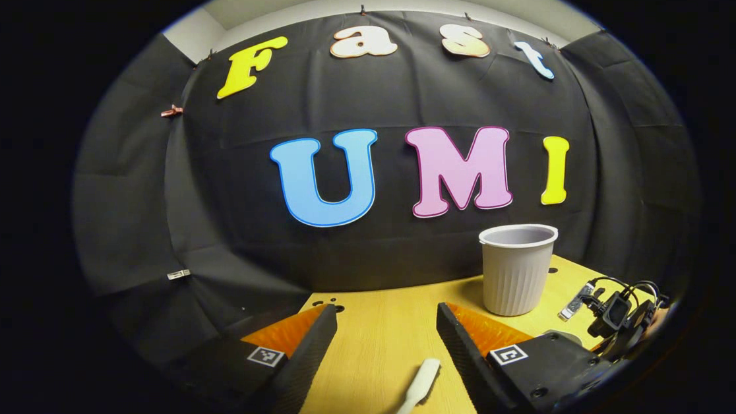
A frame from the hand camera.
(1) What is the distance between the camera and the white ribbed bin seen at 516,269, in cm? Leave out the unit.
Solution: 35.9
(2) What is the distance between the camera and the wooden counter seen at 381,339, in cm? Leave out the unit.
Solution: 42.5
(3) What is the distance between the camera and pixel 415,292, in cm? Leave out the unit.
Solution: 62.9
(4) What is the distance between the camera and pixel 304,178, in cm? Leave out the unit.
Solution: 55.5
